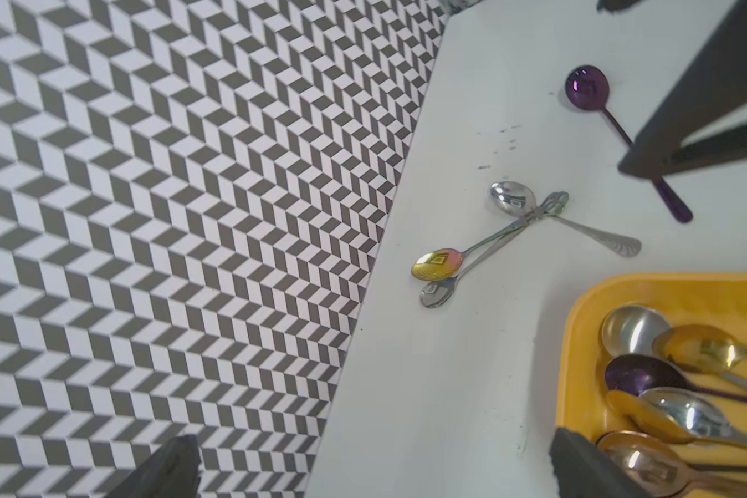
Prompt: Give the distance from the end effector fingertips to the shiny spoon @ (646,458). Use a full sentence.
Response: Measured at the fingertips, my distance to the shiny spoon @ (646,458) is 288 mm.

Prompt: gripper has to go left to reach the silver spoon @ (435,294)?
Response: No.

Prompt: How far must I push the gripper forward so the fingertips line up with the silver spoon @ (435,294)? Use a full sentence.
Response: The approach-axis offset between the TCP and the silver spoon @ (435,294) is 325 mm.

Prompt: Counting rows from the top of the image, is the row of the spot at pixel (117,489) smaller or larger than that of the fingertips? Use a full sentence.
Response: The row number is larger for the spot at pixel (117,489).

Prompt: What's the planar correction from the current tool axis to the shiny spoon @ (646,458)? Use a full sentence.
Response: To center the shiny spoon @ (646,458) on the tool axis, the gripper moves 211 mm right and 167 mm down.

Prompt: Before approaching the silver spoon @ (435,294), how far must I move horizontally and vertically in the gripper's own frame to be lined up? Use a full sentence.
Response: The alignment correction needed for the silver spoon @ (435,294) in the tool frame is 114 mm right and 201 mm down.

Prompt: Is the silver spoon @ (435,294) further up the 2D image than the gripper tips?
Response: Yes.

